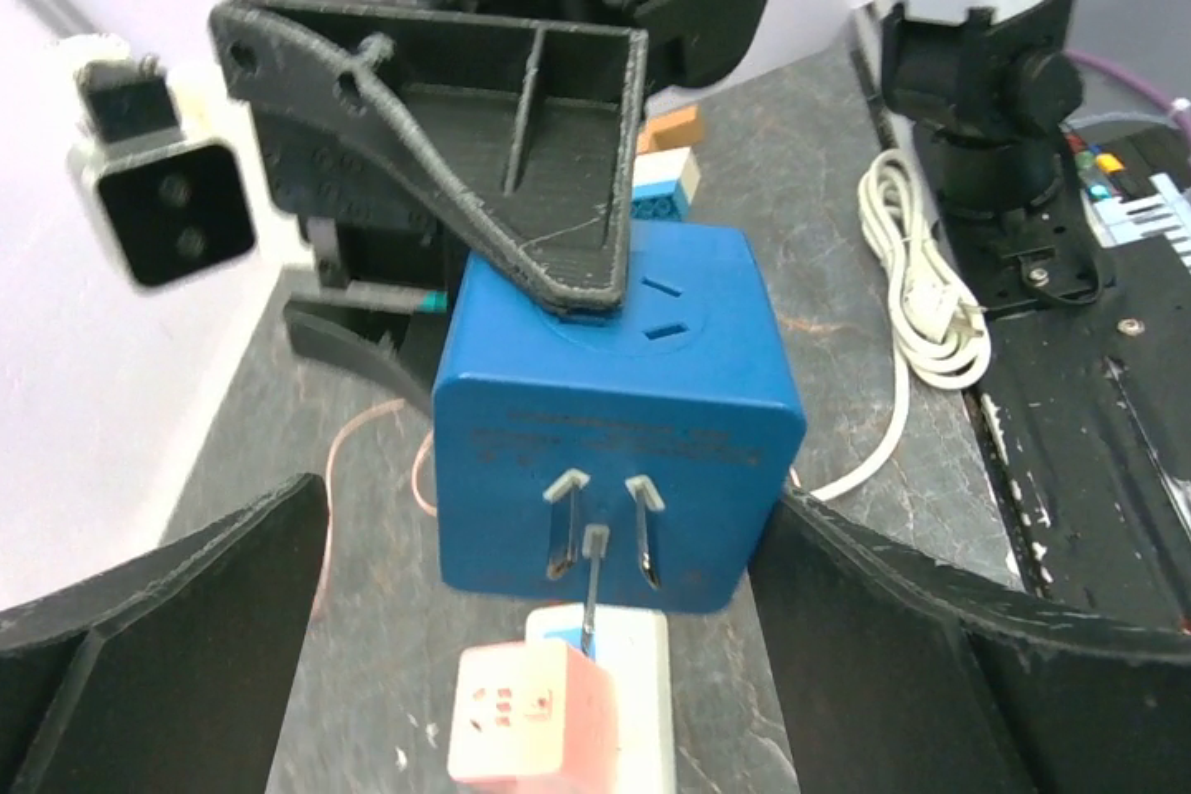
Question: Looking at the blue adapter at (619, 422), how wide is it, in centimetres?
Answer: Around 5.8 centimetres, I'd say.

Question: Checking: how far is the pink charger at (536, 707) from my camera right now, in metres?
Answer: Roughly 0.319 metres from the viewpoint.

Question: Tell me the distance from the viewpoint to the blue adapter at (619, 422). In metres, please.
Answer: It's 0.114 metres away.

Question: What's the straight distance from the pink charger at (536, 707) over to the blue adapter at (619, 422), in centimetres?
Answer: Around 24.6 centimetres, point to point.

